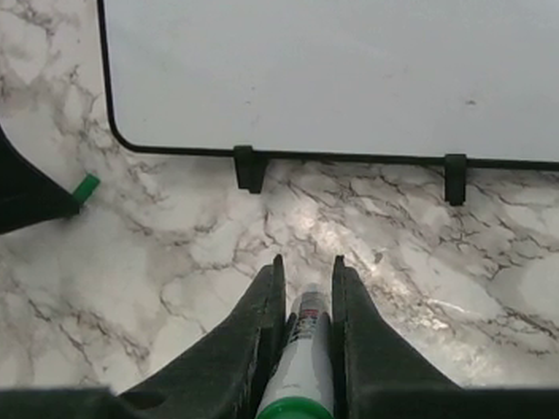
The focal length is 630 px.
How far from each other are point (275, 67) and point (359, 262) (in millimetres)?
141

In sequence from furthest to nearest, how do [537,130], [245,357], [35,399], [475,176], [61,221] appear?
[61,221]
[475,176]
[537,130]
[245,357]
[35,399]

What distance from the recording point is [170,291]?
1.511ft

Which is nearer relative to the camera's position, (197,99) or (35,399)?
(35,399)

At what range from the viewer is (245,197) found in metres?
0.470

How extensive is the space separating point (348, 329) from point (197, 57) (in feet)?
1.177

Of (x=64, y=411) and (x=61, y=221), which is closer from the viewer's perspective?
(x=64, y=411)

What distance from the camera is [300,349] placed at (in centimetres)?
10.6

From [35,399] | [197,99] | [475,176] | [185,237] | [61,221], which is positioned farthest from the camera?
[61,221]

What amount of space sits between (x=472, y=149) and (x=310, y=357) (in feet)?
1.004

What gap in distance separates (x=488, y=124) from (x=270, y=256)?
0.173m

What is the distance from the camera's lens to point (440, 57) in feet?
1.221

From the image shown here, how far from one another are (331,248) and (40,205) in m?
0.215

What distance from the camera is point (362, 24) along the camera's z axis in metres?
0.386

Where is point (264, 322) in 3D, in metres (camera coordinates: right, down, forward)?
(-0.002, 0.020, 0.111)

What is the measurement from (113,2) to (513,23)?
10.84 inches

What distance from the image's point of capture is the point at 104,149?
0.548 m

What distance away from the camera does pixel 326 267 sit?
42.0 cm

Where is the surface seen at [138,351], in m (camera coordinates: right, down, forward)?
(-0.098, 0.100, 0.450)

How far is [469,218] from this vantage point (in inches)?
15.57

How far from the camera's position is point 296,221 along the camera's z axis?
0.444 m

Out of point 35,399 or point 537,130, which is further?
point 537,130

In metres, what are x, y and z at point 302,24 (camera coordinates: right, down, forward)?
(0.015, -0.120, 0.401)
